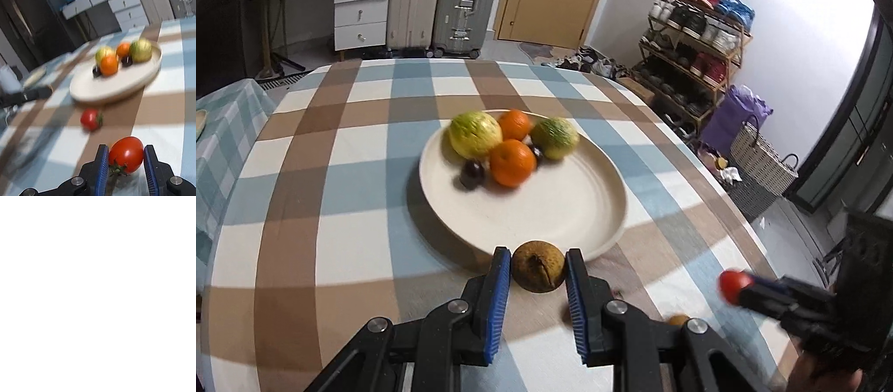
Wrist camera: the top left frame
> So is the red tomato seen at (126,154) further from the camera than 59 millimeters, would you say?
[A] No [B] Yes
B
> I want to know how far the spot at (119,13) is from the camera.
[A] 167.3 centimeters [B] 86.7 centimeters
A
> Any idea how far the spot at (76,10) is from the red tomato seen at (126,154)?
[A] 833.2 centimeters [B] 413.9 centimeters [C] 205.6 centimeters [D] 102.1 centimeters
C
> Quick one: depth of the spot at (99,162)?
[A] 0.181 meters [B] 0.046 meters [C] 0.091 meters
C
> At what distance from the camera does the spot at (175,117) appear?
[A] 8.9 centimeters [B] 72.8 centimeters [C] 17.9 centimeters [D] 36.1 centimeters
C
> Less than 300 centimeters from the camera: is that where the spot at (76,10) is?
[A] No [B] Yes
B
